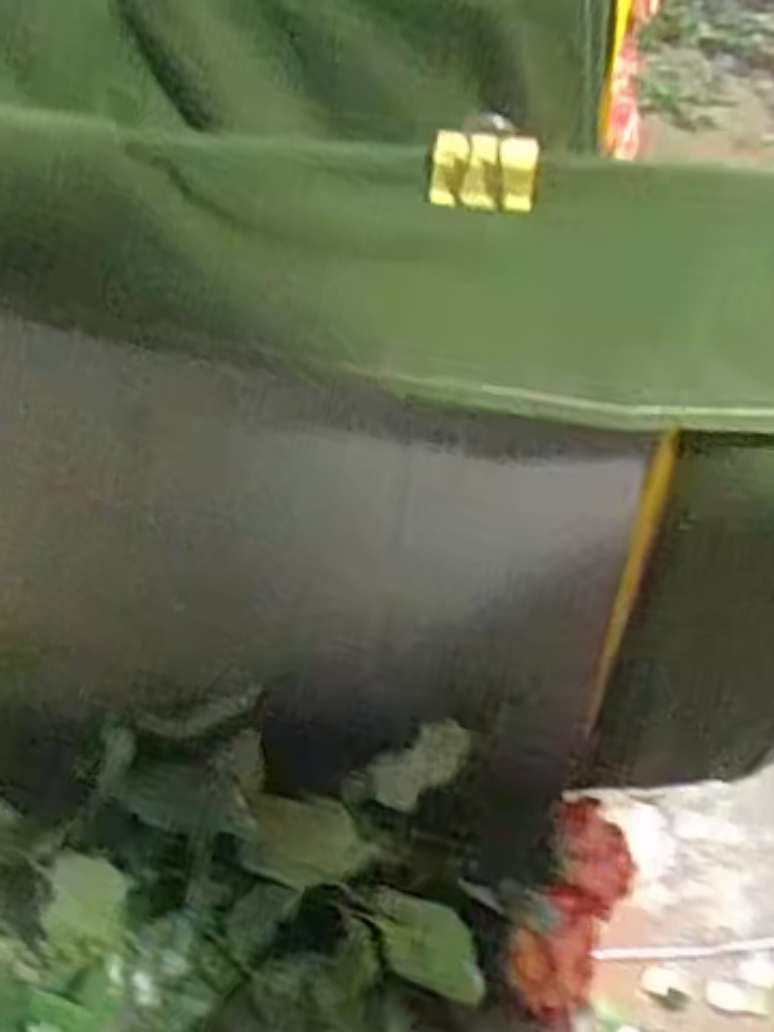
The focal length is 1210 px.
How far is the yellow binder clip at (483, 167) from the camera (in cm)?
39.1
